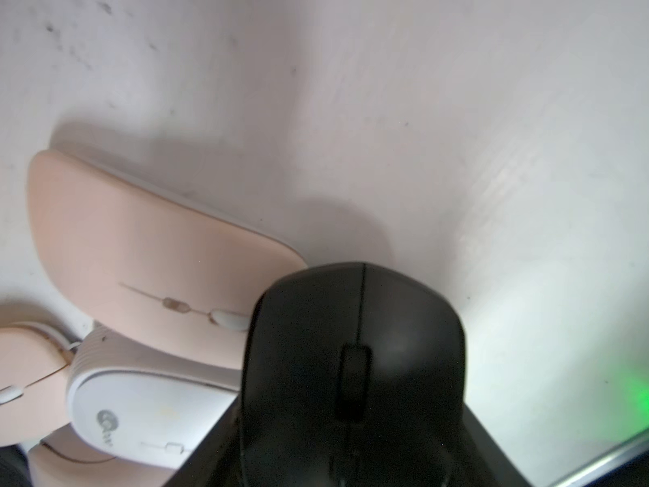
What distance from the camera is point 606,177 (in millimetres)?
74

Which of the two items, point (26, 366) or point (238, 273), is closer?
point (238, 273)

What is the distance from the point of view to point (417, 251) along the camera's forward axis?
9.5cm

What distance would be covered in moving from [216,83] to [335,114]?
1.54 inches

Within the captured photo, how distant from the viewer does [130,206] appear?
8.7 cm

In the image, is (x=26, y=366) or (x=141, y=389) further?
(x=26, y=366)

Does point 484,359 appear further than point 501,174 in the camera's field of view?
Yes

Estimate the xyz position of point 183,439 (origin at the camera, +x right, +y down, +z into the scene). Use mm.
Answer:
(-57, 74, 117)

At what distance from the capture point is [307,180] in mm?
94

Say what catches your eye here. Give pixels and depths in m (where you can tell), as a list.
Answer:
- pink mice [140,253]: 0.090 m
- black mouse [353,370]

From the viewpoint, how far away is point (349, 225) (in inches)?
3.82

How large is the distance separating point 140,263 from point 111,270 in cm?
1.3

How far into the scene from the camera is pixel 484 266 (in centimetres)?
9.2

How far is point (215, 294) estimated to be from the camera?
9.1cm

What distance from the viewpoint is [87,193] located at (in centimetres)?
9.0

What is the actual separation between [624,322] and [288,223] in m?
0.125

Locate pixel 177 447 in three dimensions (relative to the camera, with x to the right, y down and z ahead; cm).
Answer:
(-5.9, 7.8, 11.7)

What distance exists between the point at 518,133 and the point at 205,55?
9.7 cm
